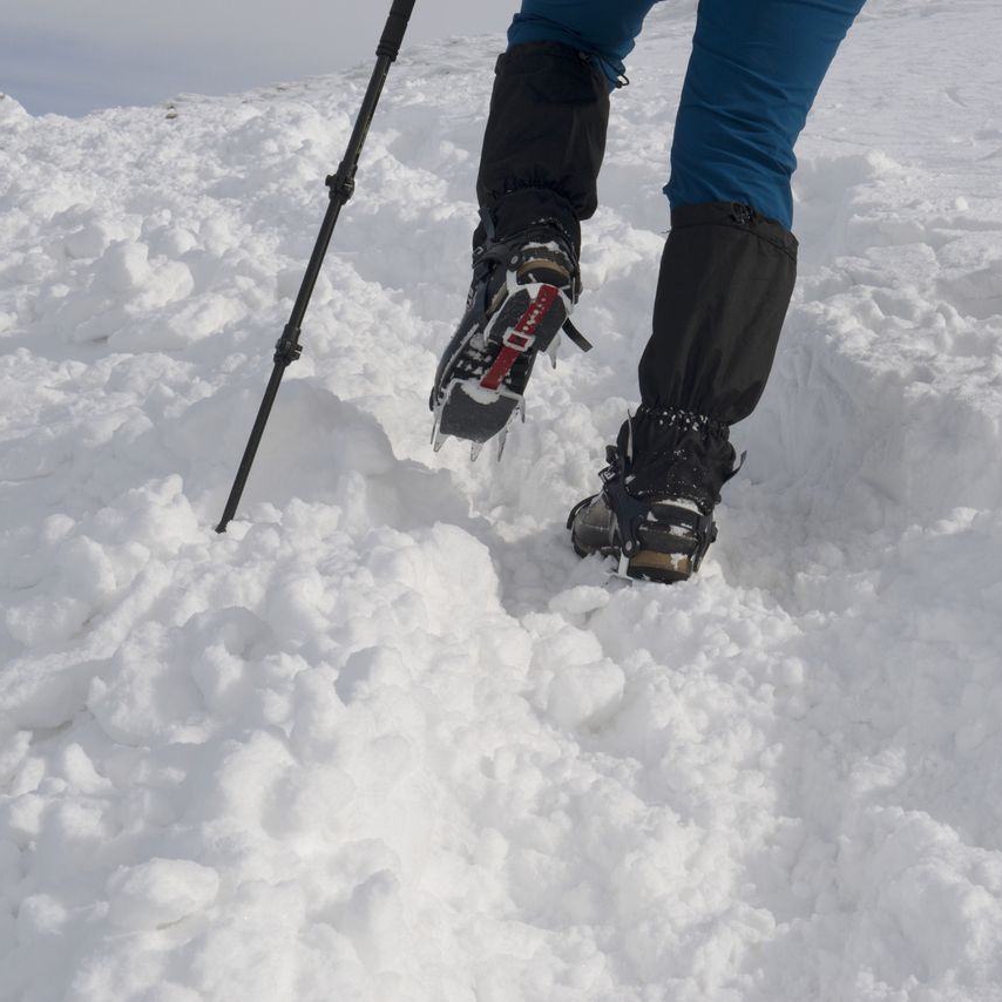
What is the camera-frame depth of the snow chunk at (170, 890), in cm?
128.7
